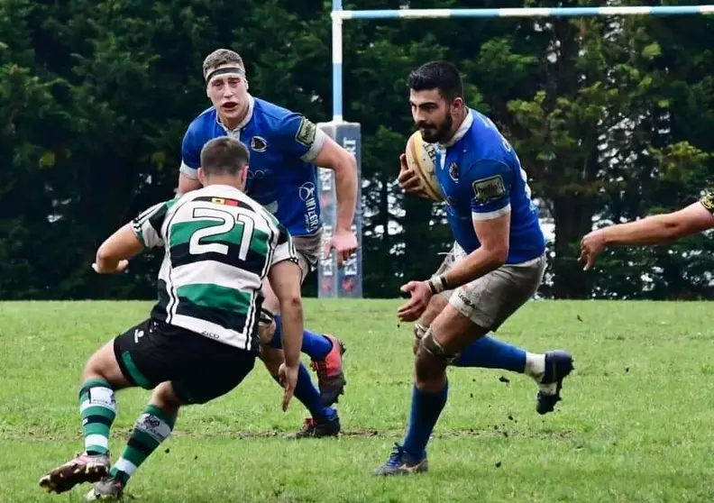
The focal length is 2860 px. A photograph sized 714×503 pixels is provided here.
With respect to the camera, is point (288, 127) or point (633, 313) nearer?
point (288, 127)

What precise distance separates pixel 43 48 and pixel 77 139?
3.61 metres

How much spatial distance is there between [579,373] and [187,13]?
1583 inches

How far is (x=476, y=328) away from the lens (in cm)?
1325

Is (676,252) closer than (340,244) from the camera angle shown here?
No

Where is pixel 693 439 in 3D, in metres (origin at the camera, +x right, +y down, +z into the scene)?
(1.75, 0.98, 14.89)

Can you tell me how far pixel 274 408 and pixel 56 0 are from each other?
45.9m

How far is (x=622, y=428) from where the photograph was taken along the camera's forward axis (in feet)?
51.6

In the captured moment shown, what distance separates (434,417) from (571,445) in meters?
1.39

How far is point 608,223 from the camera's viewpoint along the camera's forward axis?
6281 cm

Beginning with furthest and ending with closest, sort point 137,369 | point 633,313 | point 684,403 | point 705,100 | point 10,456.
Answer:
point 705,100 → point 633,313 → point 684,403 → point 10,456 → point 137,369

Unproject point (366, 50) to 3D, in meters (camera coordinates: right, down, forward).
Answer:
(0.20, -4.32, 61.31)

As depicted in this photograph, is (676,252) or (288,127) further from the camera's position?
(676,252)

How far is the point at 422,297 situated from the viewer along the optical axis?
1212cm

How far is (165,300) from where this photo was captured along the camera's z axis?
1109cm

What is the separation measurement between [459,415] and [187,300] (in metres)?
6.20

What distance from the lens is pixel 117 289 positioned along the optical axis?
61031 millimetres

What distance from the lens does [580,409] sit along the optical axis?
1733 cm

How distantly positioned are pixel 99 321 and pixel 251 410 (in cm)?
1234

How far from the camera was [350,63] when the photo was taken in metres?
61.5

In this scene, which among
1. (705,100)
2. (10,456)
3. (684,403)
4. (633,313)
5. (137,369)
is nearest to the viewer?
(137,369)

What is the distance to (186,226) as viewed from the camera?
436 inches

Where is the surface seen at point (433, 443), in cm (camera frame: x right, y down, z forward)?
(40, 101, 1508)
